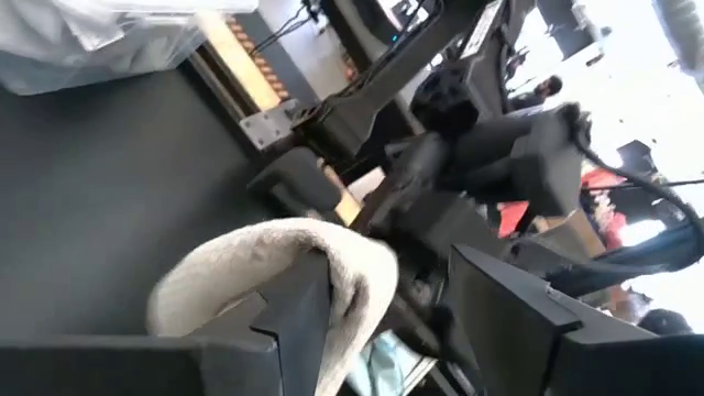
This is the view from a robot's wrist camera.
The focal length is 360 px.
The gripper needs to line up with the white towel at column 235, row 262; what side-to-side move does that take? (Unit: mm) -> 46 mm to the left.
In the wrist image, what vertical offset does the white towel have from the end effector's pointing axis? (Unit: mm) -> 1 mm up.
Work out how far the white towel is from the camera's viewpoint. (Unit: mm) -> 108 mm.
